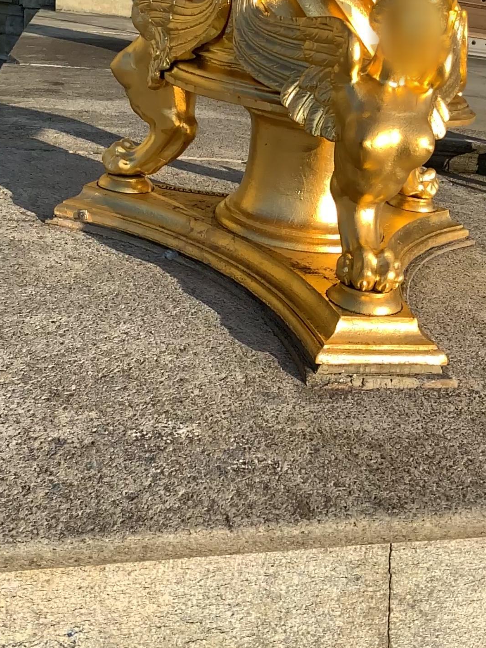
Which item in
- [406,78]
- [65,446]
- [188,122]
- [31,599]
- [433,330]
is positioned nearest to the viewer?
[65,446]

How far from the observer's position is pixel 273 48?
1.03 meters

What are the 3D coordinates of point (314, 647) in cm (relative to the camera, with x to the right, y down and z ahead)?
(10, 45, 101)

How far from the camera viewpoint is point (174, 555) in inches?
27.7

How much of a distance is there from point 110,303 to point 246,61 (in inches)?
16.2

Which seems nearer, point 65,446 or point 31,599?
point 65,446

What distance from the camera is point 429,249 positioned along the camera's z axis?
1.55 meters

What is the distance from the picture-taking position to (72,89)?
2.71m

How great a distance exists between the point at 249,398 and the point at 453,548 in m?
0.36

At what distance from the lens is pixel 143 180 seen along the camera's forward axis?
1429mm

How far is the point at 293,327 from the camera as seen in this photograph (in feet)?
3.45

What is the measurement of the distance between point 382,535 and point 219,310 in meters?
0.48

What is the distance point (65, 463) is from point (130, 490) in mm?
78

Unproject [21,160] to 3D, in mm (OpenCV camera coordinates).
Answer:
(-562, -415, 1855)

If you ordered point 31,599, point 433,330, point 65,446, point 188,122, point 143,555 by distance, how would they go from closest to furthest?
point 143,555 → point 65,446 → point 31,599 → point 433,330 → point 188,122

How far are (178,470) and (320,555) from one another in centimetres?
27

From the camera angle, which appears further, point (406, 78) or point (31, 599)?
point (406, 78)

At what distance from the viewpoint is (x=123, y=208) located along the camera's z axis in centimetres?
139

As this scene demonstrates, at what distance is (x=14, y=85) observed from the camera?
2653 millimetres

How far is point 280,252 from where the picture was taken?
1185mm

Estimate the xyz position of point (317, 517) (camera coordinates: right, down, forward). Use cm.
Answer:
(8, 20, 74)

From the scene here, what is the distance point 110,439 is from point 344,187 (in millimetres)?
481

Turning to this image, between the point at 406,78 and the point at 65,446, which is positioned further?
the point at 406,78
